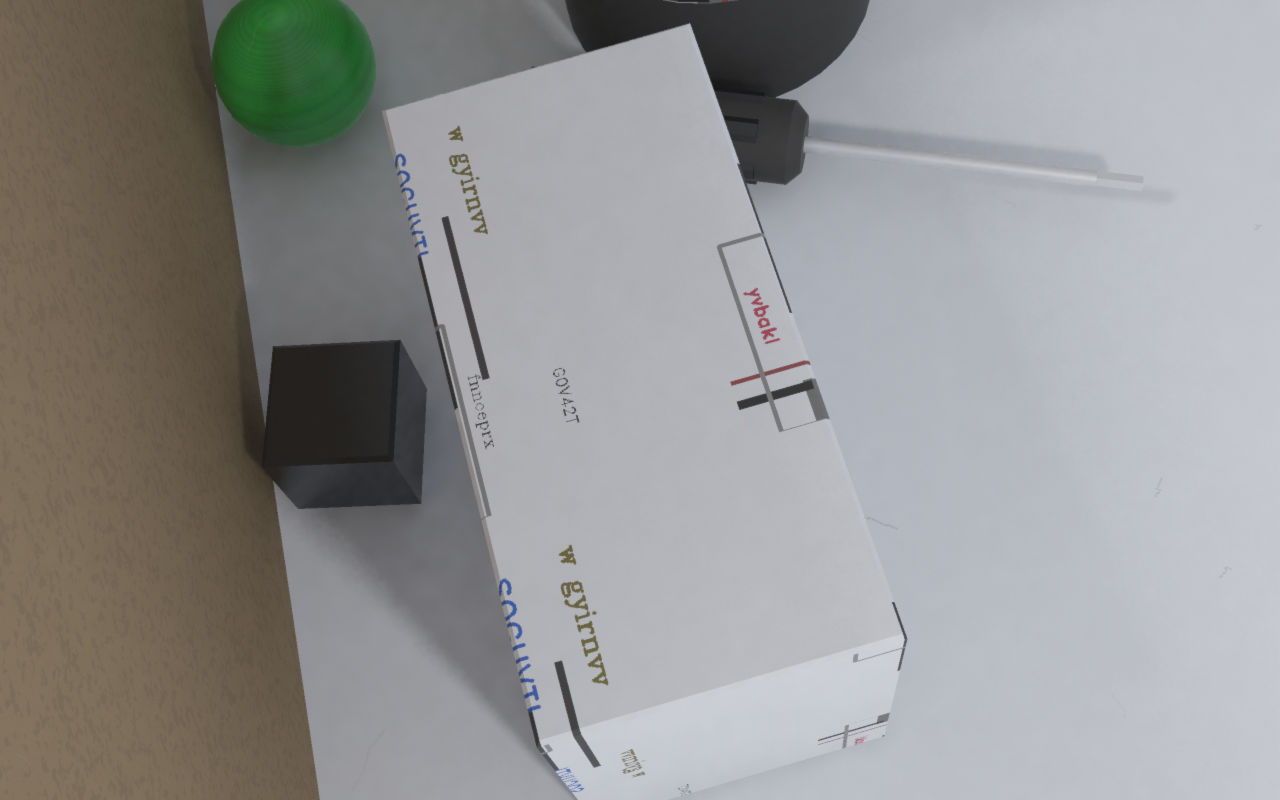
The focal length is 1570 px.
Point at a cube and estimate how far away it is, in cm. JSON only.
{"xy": [345, 424], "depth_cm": 31.8}
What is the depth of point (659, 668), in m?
0.242
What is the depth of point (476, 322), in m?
0.269
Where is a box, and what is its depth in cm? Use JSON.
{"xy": [643, 428], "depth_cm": 25.9}
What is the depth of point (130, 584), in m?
0.238
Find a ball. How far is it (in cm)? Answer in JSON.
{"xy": [294, 69], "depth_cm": 34.8}
